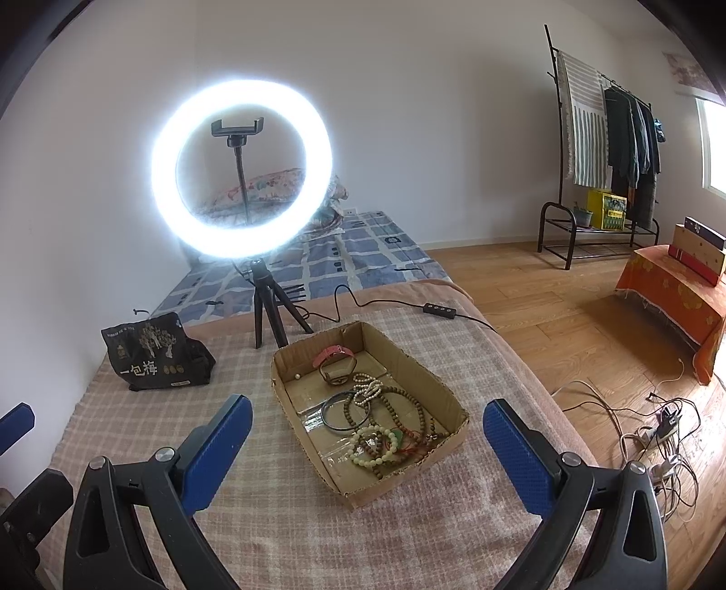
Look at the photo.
- Can you see a pink checked blanket? (Y/N)
- Y
- Locate the shallow cardboard tray and estimate the distance from the camera (cm).
- (451, 401), 31.3 centimetres
- Is the distance from the camera to pixel (367, 129) smaller than the distance from the camera to the small tripod? (Y/N)
- N
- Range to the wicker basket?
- I don't see a wicker basket.
